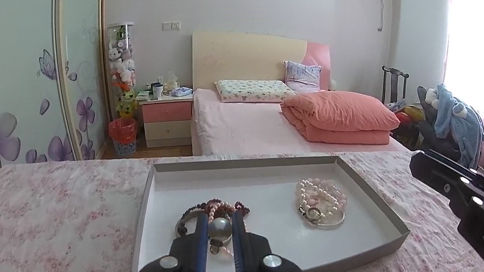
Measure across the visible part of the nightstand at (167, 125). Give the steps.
True span ~ 46.2 cm
Opposite edges: (165, 95), (169, 146)
Span in pixels = sqrt((169 - 165)**2 + (146 - 95)**2) = 51 px
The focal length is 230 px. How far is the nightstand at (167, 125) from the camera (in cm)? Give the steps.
Depth = focal length * true span / span in pixels = 230 * 46.2 / 51 = 208.4 cm
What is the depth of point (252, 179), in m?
0.361
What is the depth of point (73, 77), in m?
1.315
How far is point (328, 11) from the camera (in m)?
1.913
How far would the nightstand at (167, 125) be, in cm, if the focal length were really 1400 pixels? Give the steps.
Depth = focal length * true span / span in pixels = 1400 * 46.2 / 51 = 1268.2 cm
